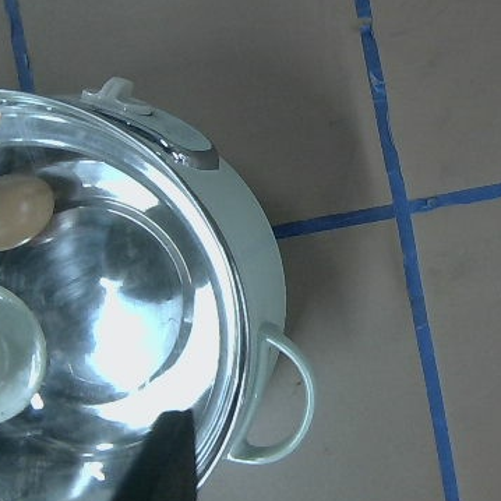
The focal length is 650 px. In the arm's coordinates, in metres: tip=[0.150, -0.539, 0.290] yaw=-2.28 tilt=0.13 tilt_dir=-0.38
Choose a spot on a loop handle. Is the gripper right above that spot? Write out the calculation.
Loop handle: pixel (279, 404)
Spot straight below the gripper: (377, 275)
Gap right in the picture ~ -0.071 m
Gap up in the picture ~ -0.090 m
Picture right, in the arm's axes = (cos(yaw), sin(yaw)) = (cos(-2.28), sin(-2.28)) = (-0.651, -0.759)
Picture up, in the arm's axes = (-sin(yaw), cos(yaw)) = (0.759, -0.651)
Move = gap right * picture right + gap up * picture up = -0.071 * (-0.651, -0.759) + (-0.090) * (0.759, -0.651) = (-0.022, 0.112) m
Goal = tip + move = (0.150, -0.539) + (-0.022, 0.112) = (0.128, -0.427) m
Distance to move = sqrt((-0.022)**2 + 0.112**2) = 0.114 m
Lined up (within 0.02 m)? 0.114 >= 0.02, so no
